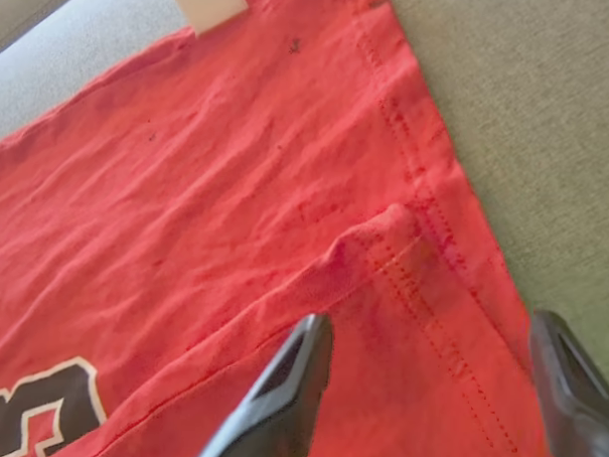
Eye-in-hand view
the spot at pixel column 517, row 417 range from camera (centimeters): 11.4
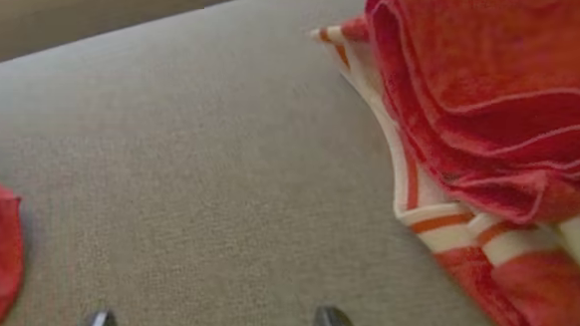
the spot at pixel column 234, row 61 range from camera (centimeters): 26.9
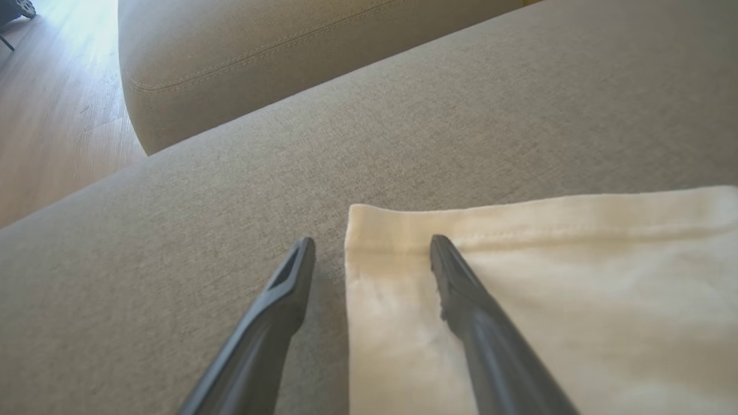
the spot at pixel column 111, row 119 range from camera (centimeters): 88.1
